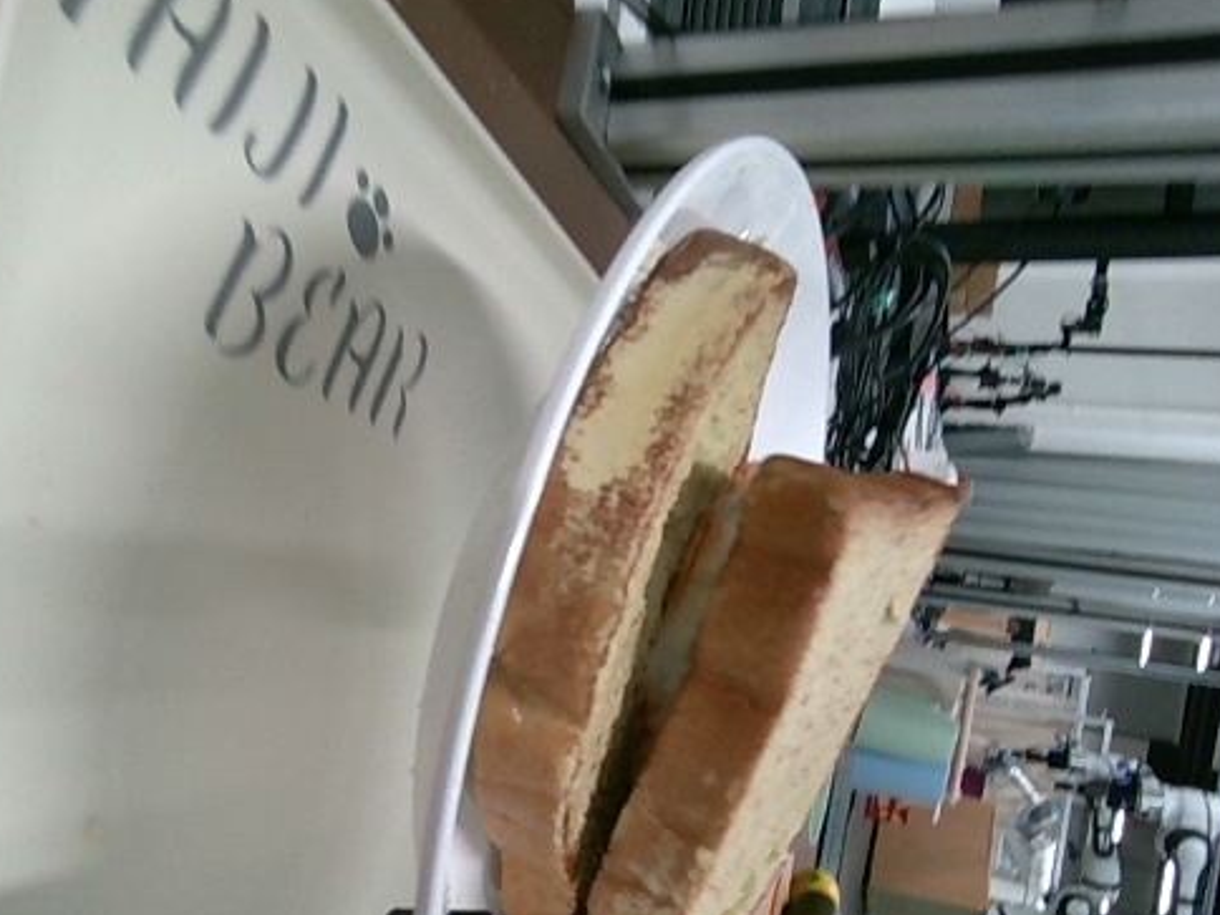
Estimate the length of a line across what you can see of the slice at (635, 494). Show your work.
Actual size ≈ 10.9 cm
Edge pixels: (501, 882), (726, 235)
Size in the image = √((726 - 501)² + (882 - 235)²) = 685 px
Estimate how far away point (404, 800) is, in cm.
28.9
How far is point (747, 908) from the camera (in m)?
0.201
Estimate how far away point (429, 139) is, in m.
0.254
